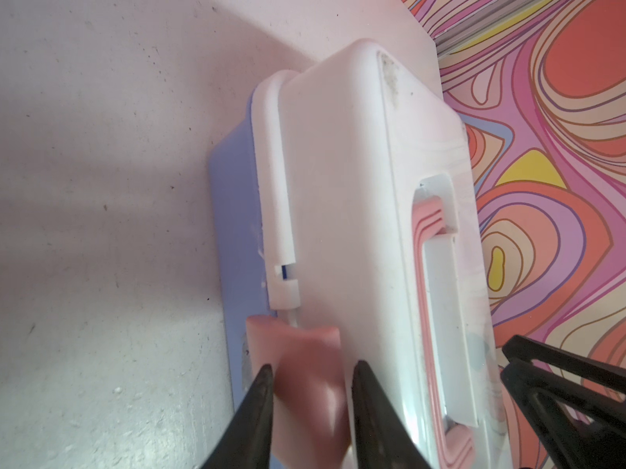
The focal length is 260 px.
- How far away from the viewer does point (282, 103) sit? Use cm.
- 11.3 centimetres
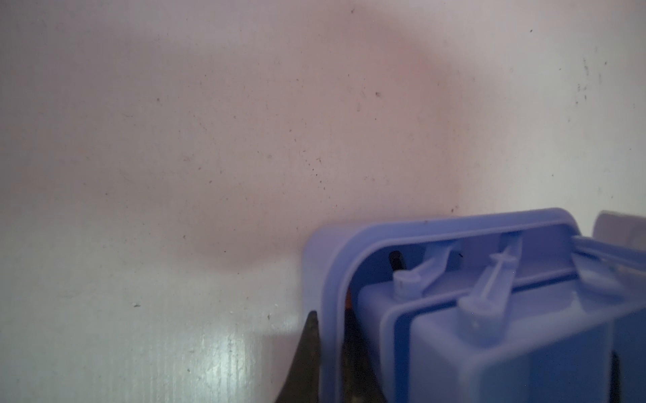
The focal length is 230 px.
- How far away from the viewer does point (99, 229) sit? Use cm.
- 11.5 centimetres
